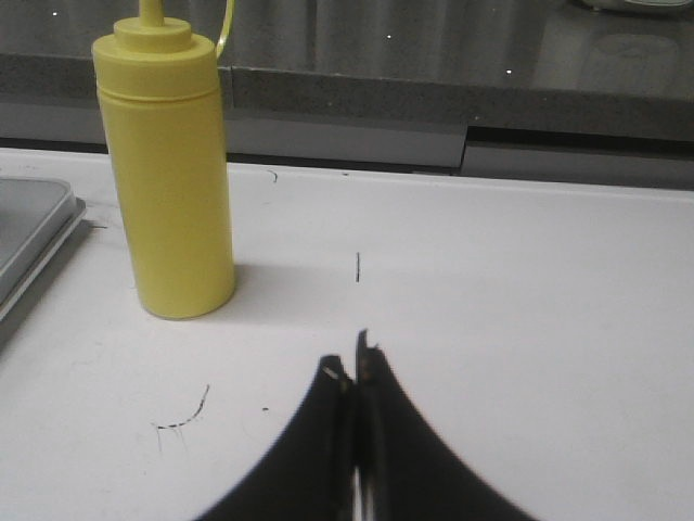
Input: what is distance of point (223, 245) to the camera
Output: Looking through the camera, point (223, 245) is about 0.336 m away.
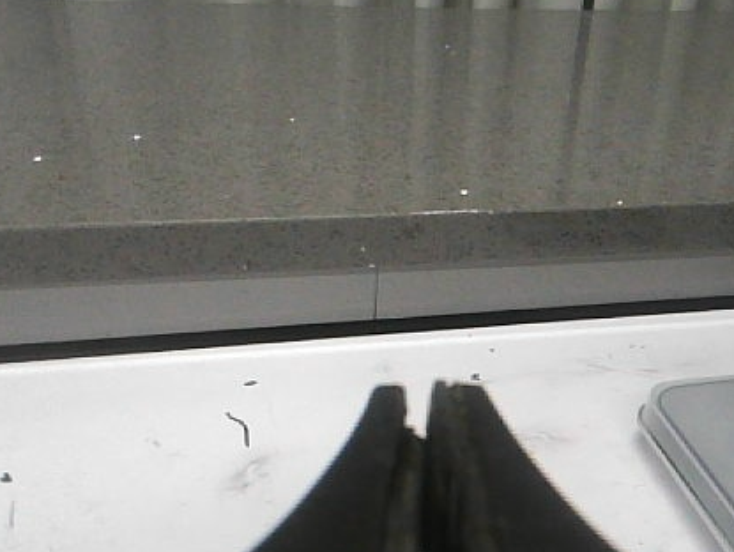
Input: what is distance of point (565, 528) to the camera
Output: Looking through the camera, point (565, 528) is about 0.084 m away.
